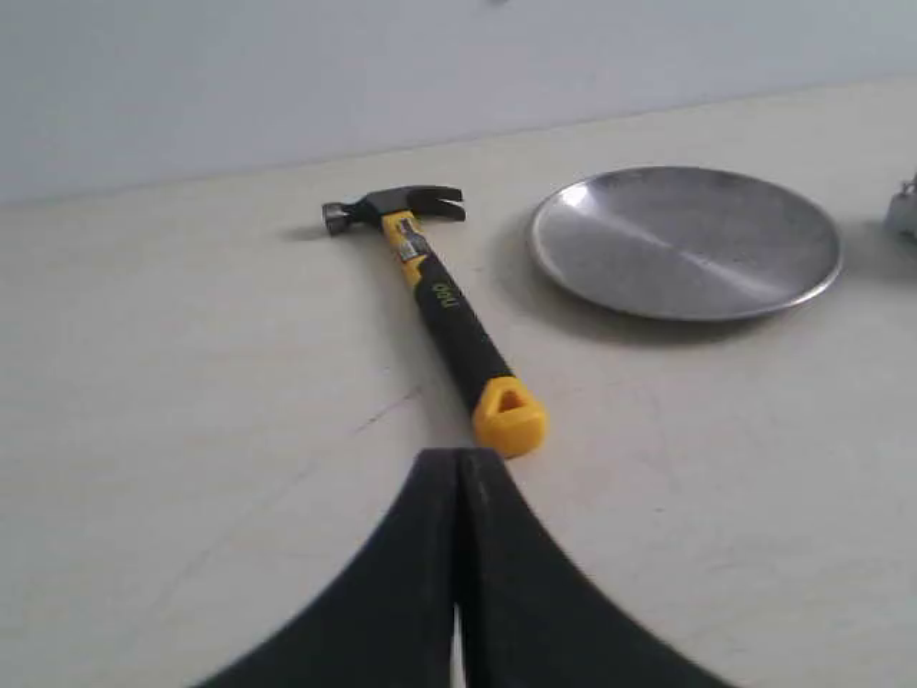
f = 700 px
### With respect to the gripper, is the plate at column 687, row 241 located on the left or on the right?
right

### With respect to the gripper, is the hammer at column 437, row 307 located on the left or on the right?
left

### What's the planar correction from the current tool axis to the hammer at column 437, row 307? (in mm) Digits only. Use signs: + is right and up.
[-13, -72]

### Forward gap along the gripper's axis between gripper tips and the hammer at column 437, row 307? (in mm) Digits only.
292

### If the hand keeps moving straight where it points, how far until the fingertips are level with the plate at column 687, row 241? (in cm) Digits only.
38.1

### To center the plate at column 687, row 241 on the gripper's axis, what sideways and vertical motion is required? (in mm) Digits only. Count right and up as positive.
[160, -56]

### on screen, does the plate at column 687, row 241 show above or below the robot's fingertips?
above

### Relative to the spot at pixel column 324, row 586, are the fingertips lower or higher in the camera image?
higher

